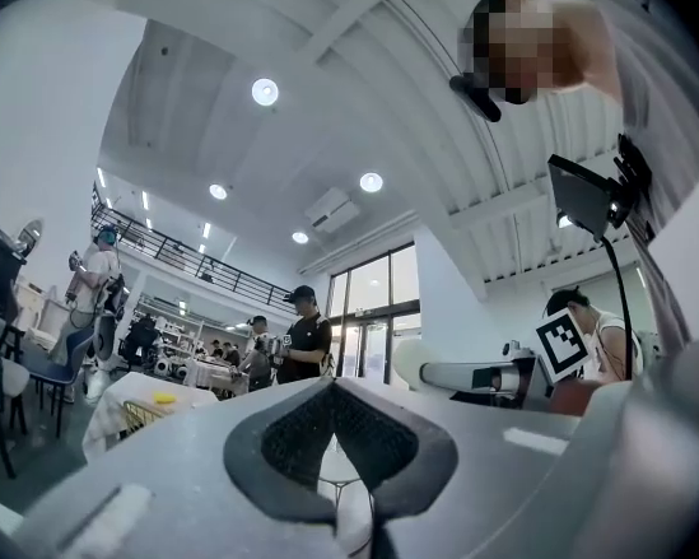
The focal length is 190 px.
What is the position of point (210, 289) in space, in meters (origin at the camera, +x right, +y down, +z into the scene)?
(-3.942, 0.276, 4.686)

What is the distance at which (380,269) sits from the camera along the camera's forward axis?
18.704 ft

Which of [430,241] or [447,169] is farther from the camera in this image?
[430,241]

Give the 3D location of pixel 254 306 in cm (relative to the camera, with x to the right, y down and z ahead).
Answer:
(-296.1, 83.1, 551.9)

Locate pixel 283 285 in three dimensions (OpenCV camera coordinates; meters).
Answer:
(-2.461, 0.232, 6.900)

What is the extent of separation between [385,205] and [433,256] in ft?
7.249

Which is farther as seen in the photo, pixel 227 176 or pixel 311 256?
pixel 311 256

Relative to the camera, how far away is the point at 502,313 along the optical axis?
277.9 centimetres

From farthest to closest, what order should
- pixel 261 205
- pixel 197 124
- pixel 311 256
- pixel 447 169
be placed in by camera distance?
pixel 311 256, pixel 261 205, pixel 197 124, pixel 447 169

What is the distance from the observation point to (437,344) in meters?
3.369

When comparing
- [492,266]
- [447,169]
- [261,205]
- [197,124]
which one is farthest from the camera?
[261,205]

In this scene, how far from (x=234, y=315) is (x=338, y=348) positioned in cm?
354.9

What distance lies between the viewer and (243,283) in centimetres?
580.7

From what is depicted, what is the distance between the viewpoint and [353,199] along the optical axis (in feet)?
17.633

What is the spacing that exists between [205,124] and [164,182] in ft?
7.984

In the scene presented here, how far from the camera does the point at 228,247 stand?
21.017 feet

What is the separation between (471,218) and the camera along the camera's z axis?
1.746 meters

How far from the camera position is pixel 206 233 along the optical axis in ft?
19.266

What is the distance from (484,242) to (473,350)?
1.842m

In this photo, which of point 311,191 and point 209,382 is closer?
point 209,382

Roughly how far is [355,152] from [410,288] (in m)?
3.560

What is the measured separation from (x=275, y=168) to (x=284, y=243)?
9.904 ft

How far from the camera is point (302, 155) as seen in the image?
433.1 cm
